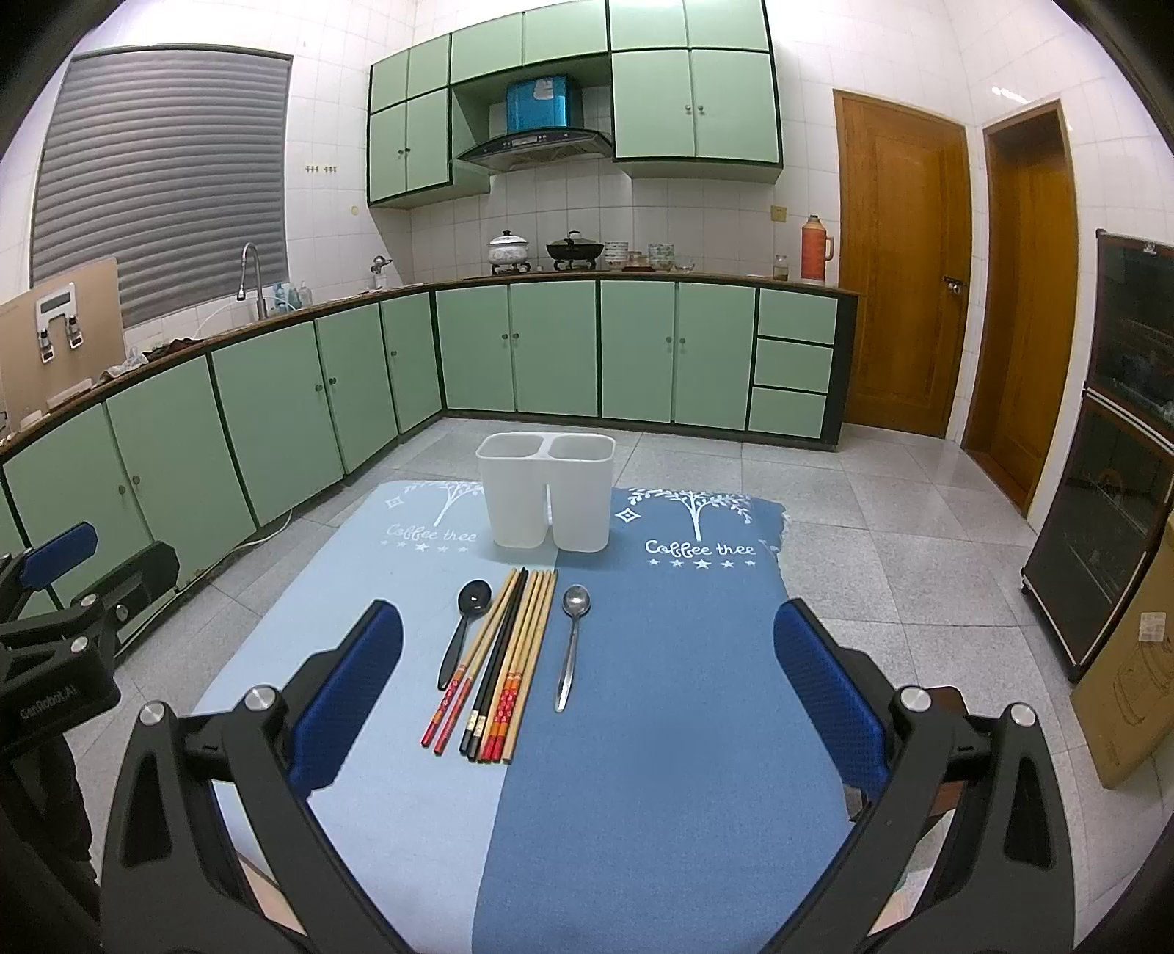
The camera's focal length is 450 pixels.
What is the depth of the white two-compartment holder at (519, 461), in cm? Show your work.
Real size ≈ 14.2 cm
Edges: (484, 486), (610, 494)
Size in the image = √((610 − 484)² + (494 − 486)²) = 126 px
Distance from the camera = focal length × real size / size in the image = 450 × 14.2 / 126 = 50.7 cm
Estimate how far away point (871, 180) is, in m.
1.702
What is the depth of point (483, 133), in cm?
210.3
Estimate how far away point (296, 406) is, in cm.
146.3
